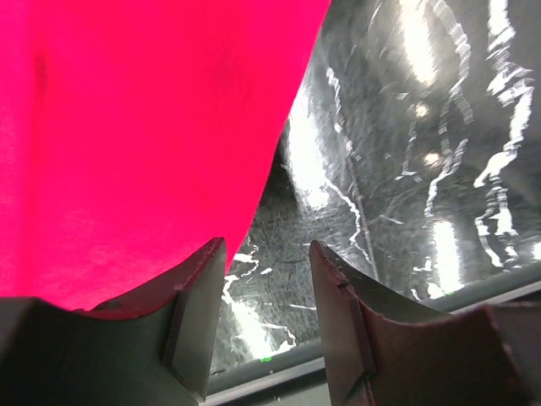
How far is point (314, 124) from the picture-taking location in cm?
15.2

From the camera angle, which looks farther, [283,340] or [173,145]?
[283,340]

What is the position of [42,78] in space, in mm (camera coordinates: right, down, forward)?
(-89, -50, 127)

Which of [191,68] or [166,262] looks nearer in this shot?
[191,68]

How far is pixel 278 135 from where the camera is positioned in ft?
0.494

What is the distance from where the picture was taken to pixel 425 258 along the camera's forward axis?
0.633 feet

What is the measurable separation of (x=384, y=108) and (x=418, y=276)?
105 mm

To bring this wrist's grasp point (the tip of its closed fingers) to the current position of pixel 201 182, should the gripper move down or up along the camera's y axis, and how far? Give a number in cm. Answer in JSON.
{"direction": "up", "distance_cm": 3.0}

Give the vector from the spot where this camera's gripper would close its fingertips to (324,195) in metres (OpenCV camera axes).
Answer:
(0.029, -0.025, 0.018)

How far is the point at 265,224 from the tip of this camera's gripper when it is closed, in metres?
0.023

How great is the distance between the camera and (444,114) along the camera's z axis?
157mm

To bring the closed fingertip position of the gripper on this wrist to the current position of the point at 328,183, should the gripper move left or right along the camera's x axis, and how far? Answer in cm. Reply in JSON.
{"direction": "right", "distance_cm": 3.0}

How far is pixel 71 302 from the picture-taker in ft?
0.563

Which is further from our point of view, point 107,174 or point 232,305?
point 232,305

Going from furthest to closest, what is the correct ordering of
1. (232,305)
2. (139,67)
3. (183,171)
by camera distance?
(232,305) → (183,171) → (139,67)

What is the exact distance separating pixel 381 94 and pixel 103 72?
0.118m

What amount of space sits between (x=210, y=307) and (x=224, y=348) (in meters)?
0.102

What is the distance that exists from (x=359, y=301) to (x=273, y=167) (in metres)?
0.091

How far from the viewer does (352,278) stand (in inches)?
3.83

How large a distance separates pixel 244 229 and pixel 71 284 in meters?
0.094

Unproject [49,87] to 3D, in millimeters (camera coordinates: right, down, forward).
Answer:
(-88, -47, 128)

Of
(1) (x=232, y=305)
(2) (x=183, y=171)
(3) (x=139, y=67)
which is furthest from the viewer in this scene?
(1) (x=232, y=305)

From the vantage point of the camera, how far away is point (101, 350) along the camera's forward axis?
0.165 ft

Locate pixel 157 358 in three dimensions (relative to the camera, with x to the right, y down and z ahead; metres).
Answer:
(-0.023, 0.030, 0.065)

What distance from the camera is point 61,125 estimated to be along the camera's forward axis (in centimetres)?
13.4

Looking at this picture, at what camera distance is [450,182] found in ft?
0.570
